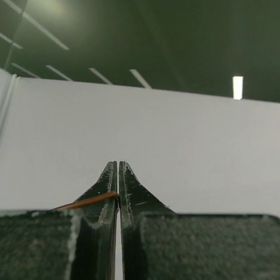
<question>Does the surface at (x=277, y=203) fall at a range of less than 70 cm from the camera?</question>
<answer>Yes.</answer>
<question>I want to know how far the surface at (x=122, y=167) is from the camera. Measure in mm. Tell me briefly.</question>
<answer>The range from the camera to the surface at (x=122, y=167) is 132 mm.</answer>
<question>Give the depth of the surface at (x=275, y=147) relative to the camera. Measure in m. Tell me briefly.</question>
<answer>The surface at (x=275, y=147) lies at roughly 0.517 m from the camera.</answer>
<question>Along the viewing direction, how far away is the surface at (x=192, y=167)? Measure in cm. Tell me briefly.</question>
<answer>Measured from the camera, the surface at (x=192, y=167) is 56.4 cm away.</answer>
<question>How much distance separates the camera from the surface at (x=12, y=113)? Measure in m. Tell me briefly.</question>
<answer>The distance from the camera to the surface at (x=12, y=113) is 0.780 m.</answer>
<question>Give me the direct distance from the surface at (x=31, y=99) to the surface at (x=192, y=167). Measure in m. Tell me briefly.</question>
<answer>The real-world distance between the surface at (x=31, y=99) and the surface at (x=192, y=167) is approximately 0.535 m.</answer>
